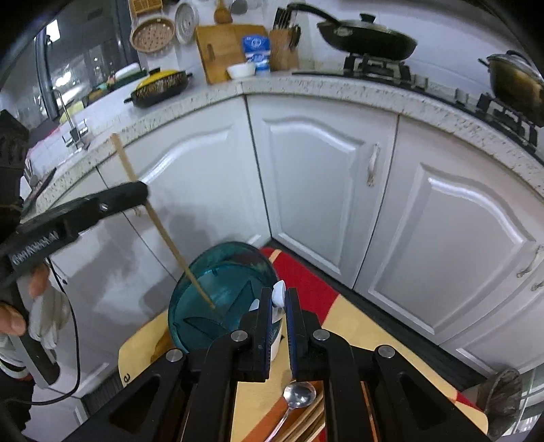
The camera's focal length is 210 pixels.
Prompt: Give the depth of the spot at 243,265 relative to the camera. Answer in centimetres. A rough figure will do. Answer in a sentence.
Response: The spot at 243,265 lies at roughly 23 cm from the camera.

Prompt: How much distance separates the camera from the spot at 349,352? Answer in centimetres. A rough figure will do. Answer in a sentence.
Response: The camera sees the spot at 349,352 at a depth of 7 cm.

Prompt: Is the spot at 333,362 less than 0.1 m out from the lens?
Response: Yes

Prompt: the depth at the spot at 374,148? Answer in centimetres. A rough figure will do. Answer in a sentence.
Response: The range from the camera to the spot at 374,148 is 37 cm.

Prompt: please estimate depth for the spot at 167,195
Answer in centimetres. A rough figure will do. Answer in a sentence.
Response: The spot at 167,195 sits 53 cm from the camera.

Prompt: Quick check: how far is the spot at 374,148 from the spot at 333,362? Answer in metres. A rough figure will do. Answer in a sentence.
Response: A straight line from the spot at 374,148 to the spot at 333,362 would be 0.43 m long.

